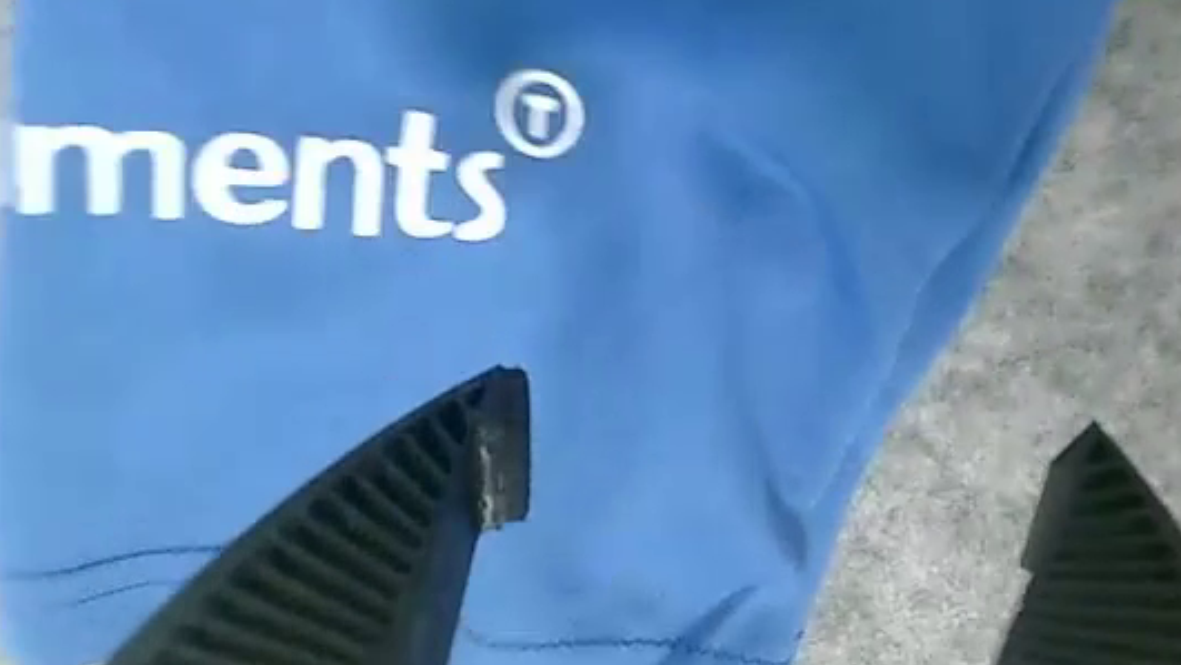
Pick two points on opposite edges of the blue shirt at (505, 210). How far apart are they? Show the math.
Real size ≈ 15.7 cm
Endpoints: (3, 161), (995, 259)
Apparent size = √((995 − 3)² + (259 − 161)²) = 997 px
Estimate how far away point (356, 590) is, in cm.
9.2
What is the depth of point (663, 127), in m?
0.145
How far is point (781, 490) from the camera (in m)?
0.172
